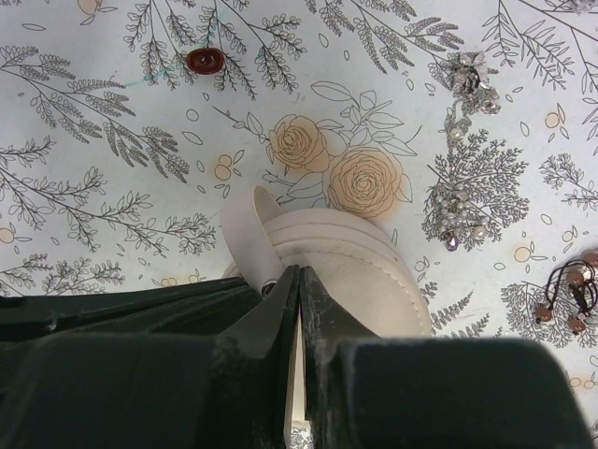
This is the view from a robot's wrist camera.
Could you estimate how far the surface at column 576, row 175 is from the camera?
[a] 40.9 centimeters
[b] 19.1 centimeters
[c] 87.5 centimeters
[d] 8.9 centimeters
b
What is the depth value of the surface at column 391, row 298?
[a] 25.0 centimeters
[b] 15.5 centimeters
b
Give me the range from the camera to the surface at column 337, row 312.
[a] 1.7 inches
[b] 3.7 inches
b
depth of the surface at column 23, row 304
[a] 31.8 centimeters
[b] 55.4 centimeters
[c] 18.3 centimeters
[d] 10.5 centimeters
d
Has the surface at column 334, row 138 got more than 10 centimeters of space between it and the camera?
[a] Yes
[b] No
a
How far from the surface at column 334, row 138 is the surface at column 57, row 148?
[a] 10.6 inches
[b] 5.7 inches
b
